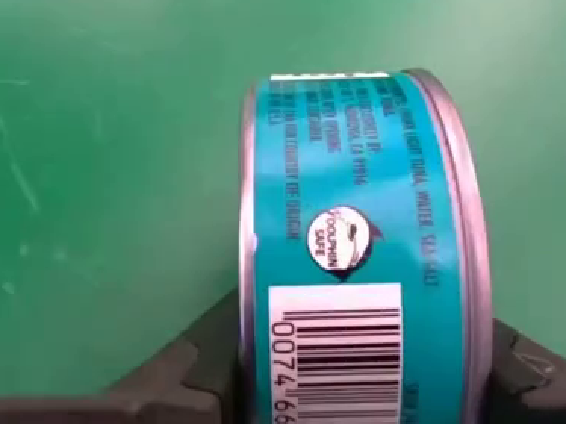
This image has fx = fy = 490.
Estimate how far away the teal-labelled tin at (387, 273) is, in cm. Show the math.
True span: about 3.3 cm
Edges: (239, 276), (489, 271)
Apparent span = sqrt((489 - 239)^2 + (276 - 271)^2) = 250 px
Depth = focal length * true span / apparent span = 490 * 3.3 / 250 = 6.5 cm
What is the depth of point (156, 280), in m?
0.141
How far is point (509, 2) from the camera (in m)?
0.192
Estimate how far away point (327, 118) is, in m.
0.075
